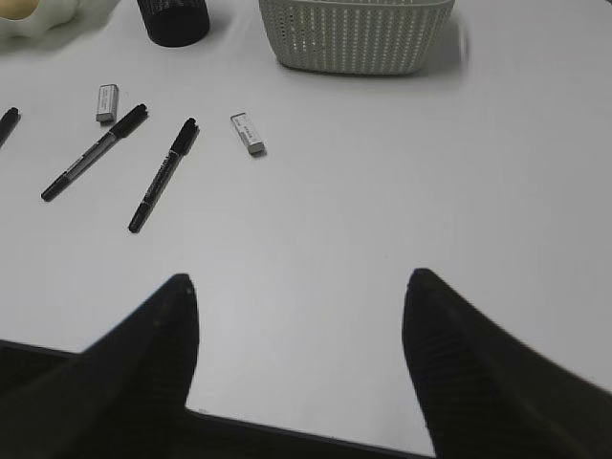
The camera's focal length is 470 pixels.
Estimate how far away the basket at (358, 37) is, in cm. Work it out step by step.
True size ≈ 17.9 cm
Edges: (268, 37), (439, 37)
Apparent size = 439 − 268 = 171 px
Depth = focal length × true size ÷ apparent size = 470 × 17.9 ÷ 171 = 49.2 cm
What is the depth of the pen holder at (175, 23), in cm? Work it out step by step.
True size ≈ 7.4 cm
Edges: (144, 23), (208, 23)
Apparent size = 208 − 144 = 64 px
Depth = focal length × true size ÷ apparent size = 470 × 7.4 ÷ 64 = 54.3 cm
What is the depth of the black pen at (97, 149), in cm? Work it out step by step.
True size ≈ 13.4 cm
Edges: (42, 198), (146, 108)
Apparent size = √((146 − 42)² + (198 − 108)²) = 138 px
Depth = focal length × true size ÷ apparent size = 470 × 13.4 ÷ 138 = 45.6 cm
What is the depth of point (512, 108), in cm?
48.9
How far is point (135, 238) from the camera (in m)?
0.403
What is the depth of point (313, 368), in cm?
33.5
